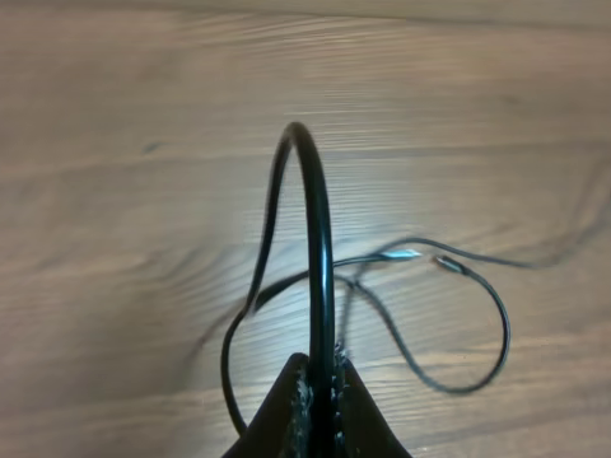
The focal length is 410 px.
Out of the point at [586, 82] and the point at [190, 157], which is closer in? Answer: the point at [190, 157]
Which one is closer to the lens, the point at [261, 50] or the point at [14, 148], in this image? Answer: the point at [14, 148]
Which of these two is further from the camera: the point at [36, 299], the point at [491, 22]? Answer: the point at [491, 22]
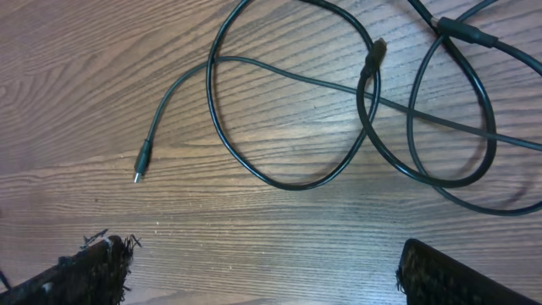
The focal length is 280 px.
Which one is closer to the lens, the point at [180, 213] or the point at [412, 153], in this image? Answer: the point at [412, 153]
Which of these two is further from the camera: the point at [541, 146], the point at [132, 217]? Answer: the point at [132, 217]
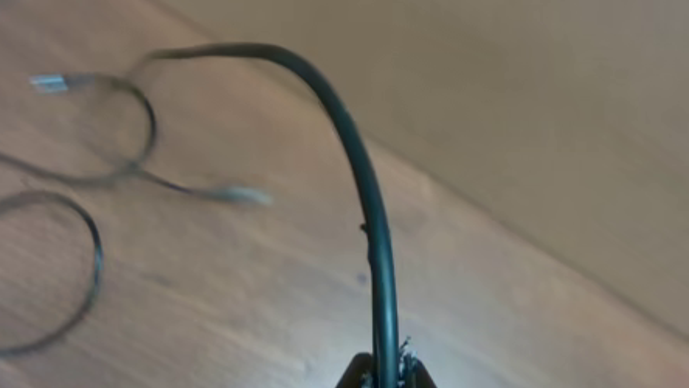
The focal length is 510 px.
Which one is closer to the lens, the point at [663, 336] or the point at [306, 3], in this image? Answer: the point at [306, 3]
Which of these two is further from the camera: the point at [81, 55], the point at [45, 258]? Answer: the point at [81, 55]
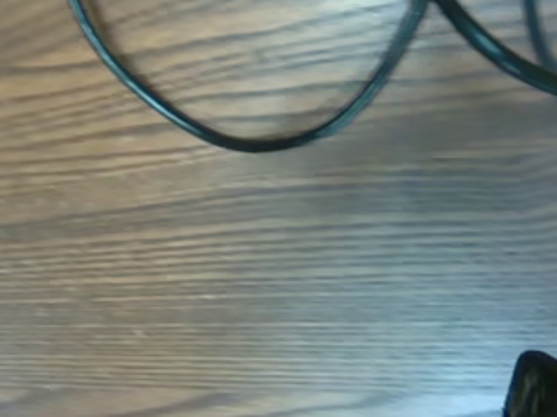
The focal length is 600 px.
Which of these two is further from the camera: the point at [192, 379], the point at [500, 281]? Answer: the point at [192, 379]
